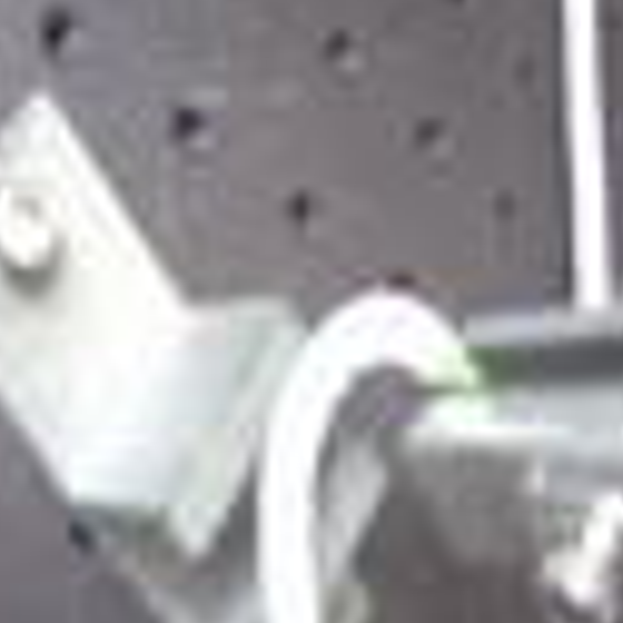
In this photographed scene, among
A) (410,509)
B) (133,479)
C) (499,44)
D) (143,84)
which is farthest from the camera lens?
(499,44)

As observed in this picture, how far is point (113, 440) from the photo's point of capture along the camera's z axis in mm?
144

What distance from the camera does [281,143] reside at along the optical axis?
6.77 inches

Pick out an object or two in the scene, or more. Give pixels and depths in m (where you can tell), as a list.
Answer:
- cable (291, 588)
- fixture (93, 351): 0.145 m

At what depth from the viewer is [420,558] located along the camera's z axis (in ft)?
0.622

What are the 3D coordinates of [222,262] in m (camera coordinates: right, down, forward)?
(-0.014, -0.006, 0.163)

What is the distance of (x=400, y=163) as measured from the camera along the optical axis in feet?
0.623

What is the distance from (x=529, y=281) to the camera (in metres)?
0.213

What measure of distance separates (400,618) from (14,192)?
94mm

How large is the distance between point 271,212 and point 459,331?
4.7 cm

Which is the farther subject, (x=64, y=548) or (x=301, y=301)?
(x=301, y=301)

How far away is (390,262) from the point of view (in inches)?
7.36

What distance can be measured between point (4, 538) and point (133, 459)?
0.021 meters

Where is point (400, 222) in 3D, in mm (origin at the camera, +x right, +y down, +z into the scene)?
(16, -12, 189)

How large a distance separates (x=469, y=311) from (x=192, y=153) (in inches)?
2.47

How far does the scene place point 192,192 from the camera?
0.525 ft

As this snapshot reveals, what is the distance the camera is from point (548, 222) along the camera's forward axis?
0.218 metres
